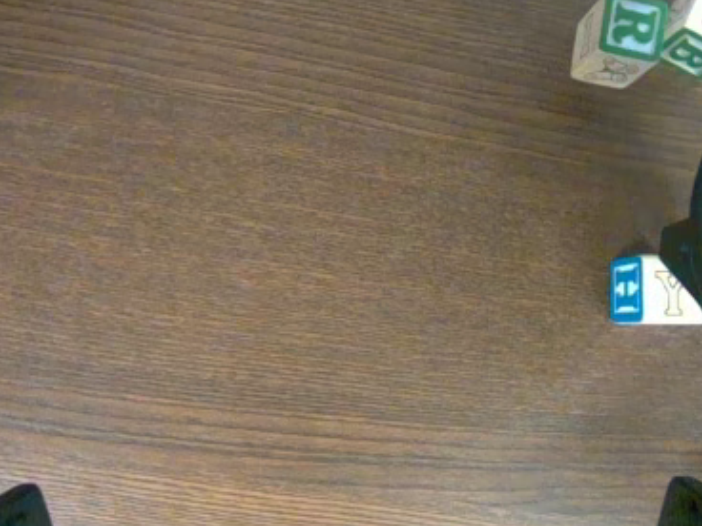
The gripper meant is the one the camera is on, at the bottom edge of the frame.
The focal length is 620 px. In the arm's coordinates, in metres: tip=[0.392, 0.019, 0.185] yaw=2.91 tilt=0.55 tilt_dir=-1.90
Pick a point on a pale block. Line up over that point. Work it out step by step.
Pale block: pixel (649, 296)
Going straight down, the gripper lands at: (330, 407)
Gap right in the picture ≈ 0.140 m
Gap up in the picture ≈ 0.052 m
Picture right, in the arm's axes = (cos(yaw), sin(yaw)) = (cos(2.91), sin(2.91)) = (-0.973, 0.230)
Picture up, in the arm's axes = (-sin(yaw), cos(yaw)) = (-0.230, -0.973)
Move = gap right * picture right + gap up * picture up = 0.140 * (-0.973, 0.230) + 0.052 * (-0.230, -0.973) = (-0.148, -0.018) m
New position = tip + move = (0.392, 0.019) + (-0.148, -0.018) = (0.244, 0.001) m
Distance to move = sqrt((-0.148)^2 + (-0.018)^2) = 0.149 m
Lined up already (within 0.02 m)? 0.149 >= 0.02, so no
